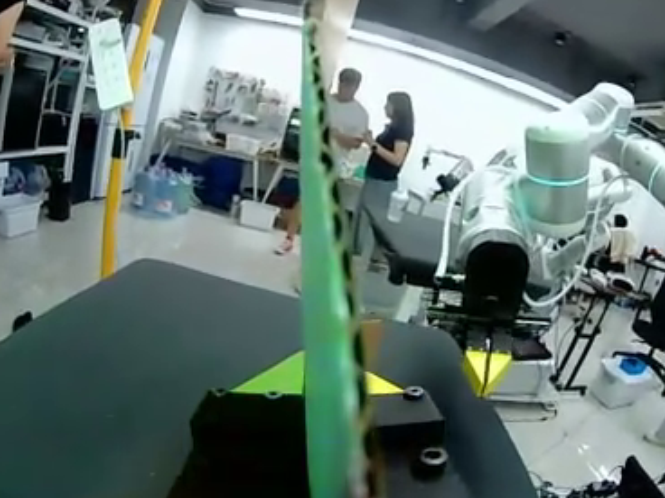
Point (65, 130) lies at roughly 2.7 m from the camera.
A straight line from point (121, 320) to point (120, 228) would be 2.8 m long.
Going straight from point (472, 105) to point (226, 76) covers 3.3 m.
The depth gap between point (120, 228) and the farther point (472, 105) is 1.7 m.
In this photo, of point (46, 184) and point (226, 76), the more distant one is point (226, 76).
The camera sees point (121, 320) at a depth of 0.5 m.
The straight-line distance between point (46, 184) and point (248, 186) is 2.4 m.
